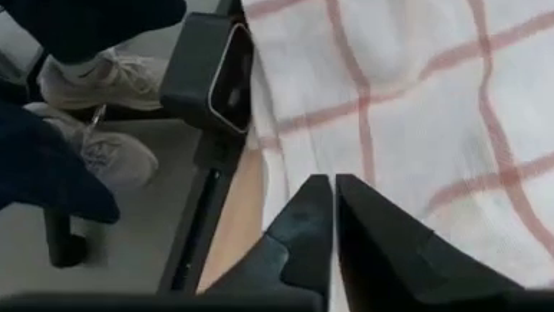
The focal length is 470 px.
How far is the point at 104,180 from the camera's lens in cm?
82.2

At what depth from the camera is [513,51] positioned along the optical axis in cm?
20.6

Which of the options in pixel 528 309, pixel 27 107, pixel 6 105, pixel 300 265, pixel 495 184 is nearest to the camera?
pixel 528 309

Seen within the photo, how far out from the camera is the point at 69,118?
803mm

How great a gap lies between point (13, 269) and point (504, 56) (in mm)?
1124

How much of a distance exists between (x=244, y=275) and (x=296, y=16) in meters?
0.162

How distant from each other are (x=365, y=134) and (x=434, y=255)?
0.475ft

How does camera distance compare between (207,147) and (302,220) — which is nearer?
(302,220)

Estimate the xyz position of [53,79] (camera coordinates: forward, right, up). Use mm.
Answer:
(773, -374, 128)

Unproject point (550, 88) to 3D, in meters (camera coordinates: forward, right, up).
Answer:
(0.199, 0.121, 0.030)

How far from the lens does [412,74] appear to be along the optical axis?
20.9cm

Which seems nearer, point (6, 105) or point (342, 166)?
point (342, 166)

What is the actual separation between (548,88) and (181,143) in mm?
848

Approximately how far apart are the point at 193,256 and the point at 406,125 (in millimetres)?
122

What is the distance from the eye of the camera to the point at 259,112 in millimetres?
220

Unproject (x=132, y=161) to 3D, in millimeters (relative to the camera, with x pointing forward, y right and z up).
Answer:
(842, -259, -9)

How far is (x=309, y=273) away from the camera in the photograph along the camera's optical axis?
0.205 feet

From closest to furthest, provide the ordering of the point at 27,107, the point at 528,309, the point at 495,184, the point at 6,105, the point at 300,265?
the point at 528,309, the point at 300,265, the point at 495,184, the point at 6,105, the point at 27,107

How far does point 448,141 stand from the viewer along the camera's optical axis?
0.664ft

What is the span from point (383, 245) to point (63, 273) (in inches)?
42.40

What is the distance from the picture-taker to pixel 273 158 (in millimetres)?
218

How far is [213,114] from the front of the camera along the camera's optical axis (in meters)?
0.197

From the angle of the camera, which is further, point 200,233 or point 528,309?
point 200,233
